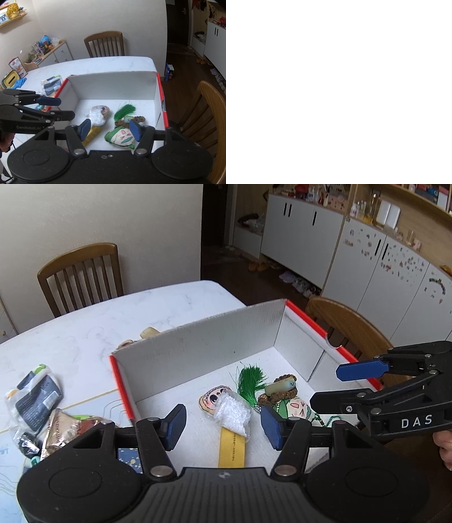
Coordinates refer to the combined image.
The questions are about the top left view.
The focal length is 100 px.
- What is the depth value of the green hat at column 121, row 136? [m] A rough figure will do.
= 0.22
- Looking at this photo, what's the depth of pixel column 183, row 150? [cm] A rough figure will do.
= 5
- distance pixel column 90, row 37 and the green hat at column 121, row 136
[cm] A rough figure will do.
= 114
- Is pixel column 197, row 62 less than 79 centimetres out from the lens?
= no
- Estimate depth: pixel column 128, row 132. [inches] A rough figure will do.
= 9
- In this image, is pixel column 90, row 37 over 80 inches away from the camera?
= no
